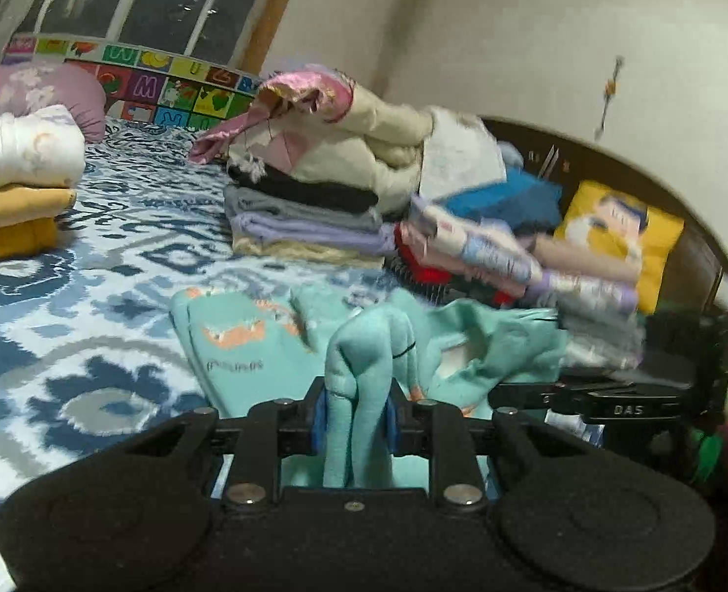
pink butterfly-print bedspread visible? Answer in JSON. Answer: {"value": false}
Is a blue-and-white patterned bedspread in the frame? Answer in JSON. Answer: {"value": true}
I'd like the distance from the camera to point <130, 303>. Report lengths in centimeters. No need to be exact. Answer in JSON. Answer: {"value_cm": 27}
Can you tell me which is farther away, point <476, 76> or point <608, 392>? Answer in JSON. Answer: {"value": "point <476, 76>"}
